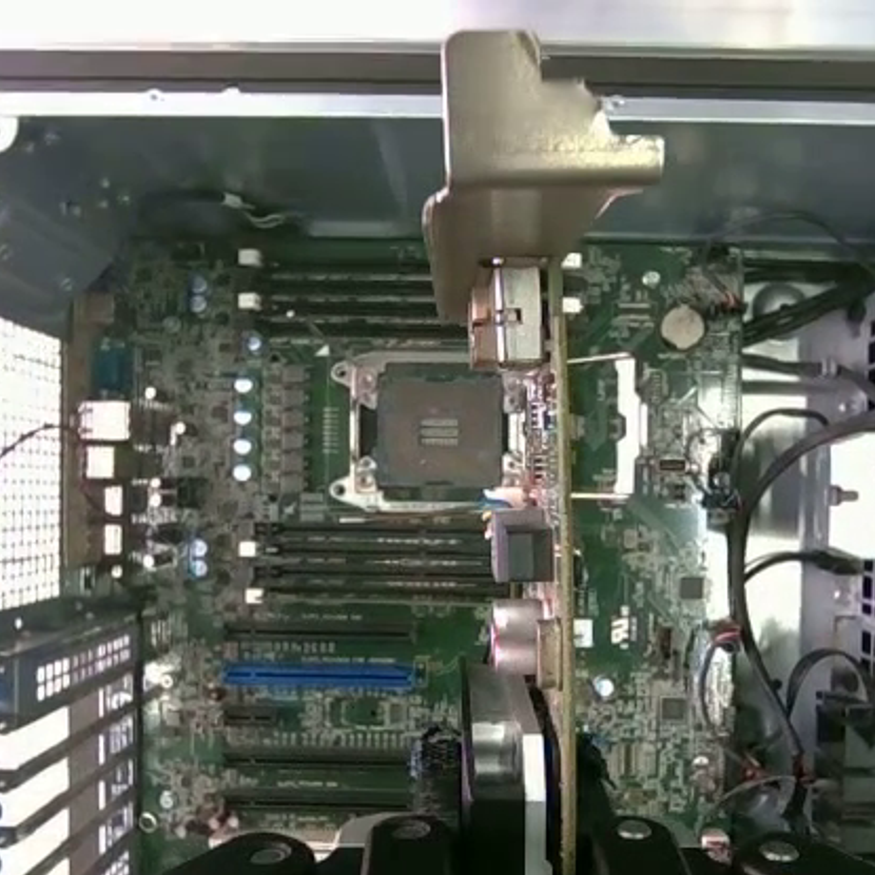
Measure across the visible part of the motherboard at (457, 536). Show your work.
Physical span ≈ 28.1 cm
Edge pixels: (113, 559), (706, 521)
Span in the image = √((706 − 113)² + (559 − 521)²) = 594 px
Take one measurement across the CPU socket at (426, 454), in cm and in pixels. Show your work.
Physical span ≈ 7.5 cm
Edge pixels: (426, 353), (426, 511)
Span in the image = 511 − 353 = 158 px
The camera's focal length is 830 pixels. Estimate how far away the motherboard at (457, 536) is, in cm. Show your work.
Distance from the camera = focal length × physical span / span in the image = 830 × 28.1 / 594 = 39.3 cm
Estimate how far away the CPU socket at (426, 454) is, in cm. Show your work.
Distance from the camera = focal length × physical span / span in the image = 830 × 7.5 / 158 = 39.4 cm
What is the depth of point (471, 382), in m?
0.391
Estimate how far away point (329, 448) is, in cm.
39.5
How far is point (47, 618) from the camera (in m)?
0.344
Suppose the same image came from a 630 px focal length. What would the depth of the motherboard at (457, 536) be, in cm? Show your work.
Distance from the camera = focal length × physical span / span in the image = 630 × 28.1 / 594 = 29.8 cm
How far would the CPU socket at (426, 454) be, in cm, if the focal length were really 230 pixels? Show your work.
Distance from the camera = focal length × physical span / span in the image = 230 × 7.5 / 158 = 10.9 cm
